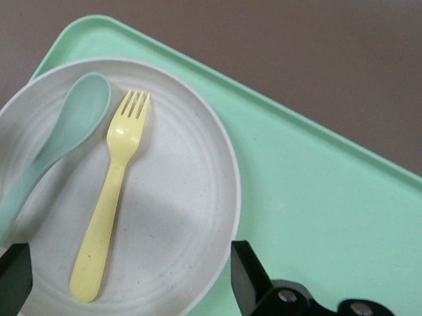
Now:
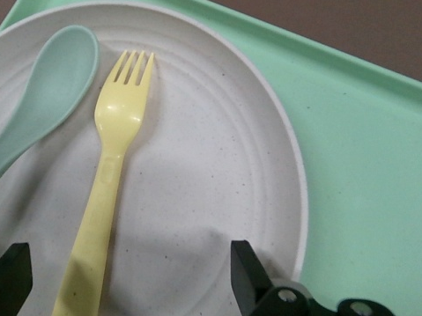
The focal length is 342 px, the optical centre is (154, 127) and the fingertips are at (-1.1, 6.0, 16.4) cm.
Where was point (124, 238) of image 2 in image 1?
[123, 222]
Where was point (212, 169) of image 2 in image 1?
[185, 178]
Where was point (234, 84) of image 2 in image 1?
[203, 121]
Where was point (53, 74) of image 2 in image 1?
[78, 105]
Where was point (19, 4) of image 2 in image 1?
[54, 49]
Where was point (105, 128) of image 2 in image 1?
[113, 146]
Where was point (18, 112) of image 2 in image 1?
[54, 131]
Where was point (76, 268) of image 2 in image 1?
[90, 239]
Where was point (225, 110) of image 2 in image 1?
[196, 138]
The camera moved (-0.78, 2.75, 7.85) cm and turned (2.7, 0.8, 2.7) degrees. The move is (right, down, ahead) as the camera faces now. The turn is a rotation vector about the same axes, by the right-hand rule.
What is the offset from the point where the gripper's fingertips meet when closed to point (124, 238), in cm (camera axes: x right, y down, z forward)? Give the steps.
Same point in image 1: (123, 222)
Lens distortion: small
Corrected for the turn = (123, 222) rotated by (-2.7, -0.8, -2.7) degrees = (123, 241)
Disparity in y = 241 - 238 = 3 px, too small to triangulate
Depth: about 17.1 cm
Right of the camera = (x - centre x) * depth / focal length = (124 - 154) * 17.1 / 342 = -1.5 cm
Down from the camera = (y - centre y) * depth / focal length = (238 - 127) * 17.1 / 342 = 5.6 cm
From the fingertips = (right, down, depth) - fingertips = (-1.5, 5.6, 17.1) - (-1.1, 6.0, 16.4) = (-0.4, -0.4, 0.7) cm
Would closing now pinch that exact spot? maybe
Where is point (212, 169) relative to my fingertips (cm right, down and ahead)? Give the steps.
Same point in image 1: (185, 178)
Lens distortion: small
Corrected for the turn = (185, 178) rotated by (-2.7, -0.8, -2.7) degrees = (183, 193)
Disparity in x = 183 - 212 = -29 px
Pixels from centre = 183 - 154 = 29 px
Depth = (focal length * move right - pixels from centre * move ahead) / disparity = (342 * (-0.78) - 29 * 7.85) / (-29) = (-266.76 - 227.65) / (-29) = -494.41 / (-29) = 17.0 cm
Right of the camera = (x - centre x) * depth / focal length = (212 - 154) * 17.0 / 342 = 2.9 cm
Down from the camera = (y - centre y) * depth / focal length = (169 - 127) * 17.0 / 342 = 2.1 cm
From the fingertips = (right, down, depth) - fingertips = (2.9, 2.1, 17.0) - (-1.1, 6.0, 16.4) = (4.0, -3.9, 0.6) cm
Would closing now pinch that exact spot? no
